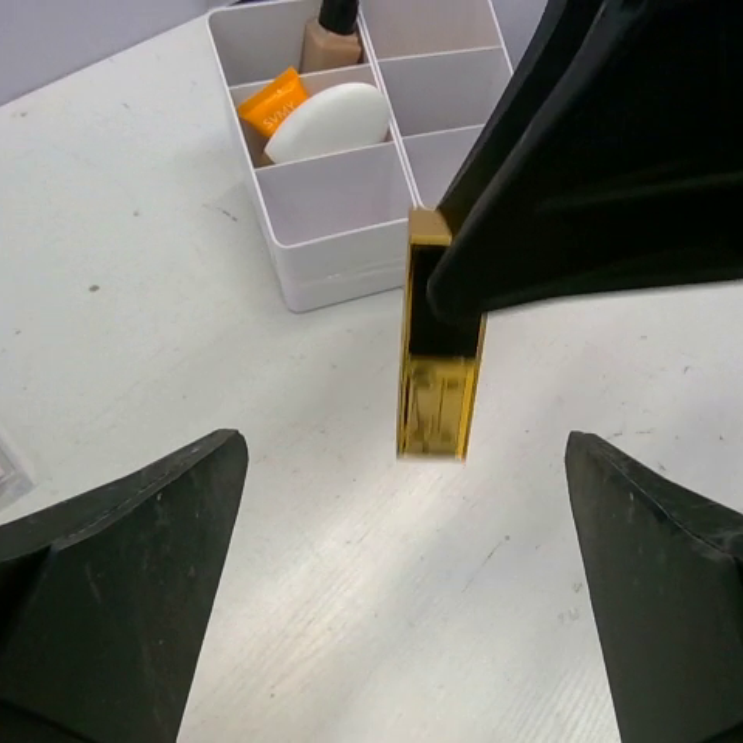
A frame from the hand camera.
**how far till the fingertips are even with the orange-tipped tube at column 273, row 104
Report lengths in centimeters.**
29.4 cm

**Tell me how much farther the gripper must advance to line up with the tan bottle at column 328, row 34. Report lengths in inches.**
13.1 in

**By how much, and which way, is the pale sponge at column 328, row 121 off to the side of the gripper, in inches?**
left 2.2 in

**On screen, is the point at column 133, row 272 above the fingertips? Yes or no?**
yes

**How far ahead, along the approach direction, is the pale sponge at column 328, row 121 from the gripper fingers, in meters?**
0.275 m

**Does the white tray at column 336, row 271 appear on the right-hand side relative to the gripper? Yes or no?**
no

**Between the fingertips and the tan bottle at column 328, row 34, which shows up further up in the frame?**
the tan bottle at column 328, row 34

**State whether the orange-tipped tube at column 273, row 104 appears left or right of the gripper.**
left

